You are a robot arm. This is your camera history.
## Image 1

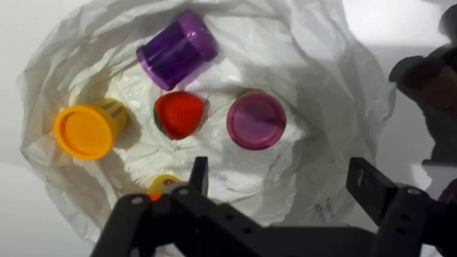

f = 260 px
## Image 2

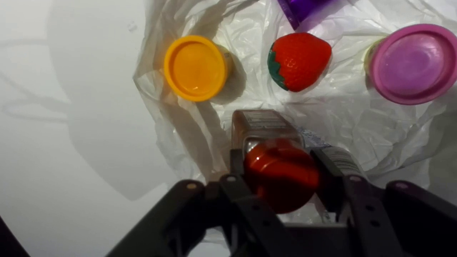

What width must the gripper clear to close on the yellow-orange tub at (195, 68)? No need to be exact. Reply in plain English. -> It's about 52 millimeters across.
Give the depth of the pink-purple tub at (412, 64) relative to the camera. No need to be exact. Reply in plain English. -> The depth is 172 millimeters.
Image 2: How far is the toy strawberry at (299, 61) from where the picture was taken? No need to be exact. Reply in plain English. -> Depth: 198 millimeters.
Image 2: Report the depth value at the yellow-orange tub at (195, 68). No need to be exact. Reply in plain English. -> Its depth is about 207 millimeters.
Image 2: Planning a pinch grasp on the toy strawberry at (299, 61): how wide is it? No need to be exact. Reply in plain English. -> Looks like 46 millimeters.
